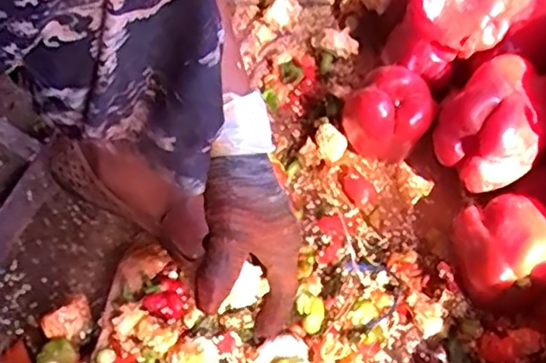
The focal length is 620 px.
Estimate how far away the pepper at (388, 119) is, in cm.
61.7
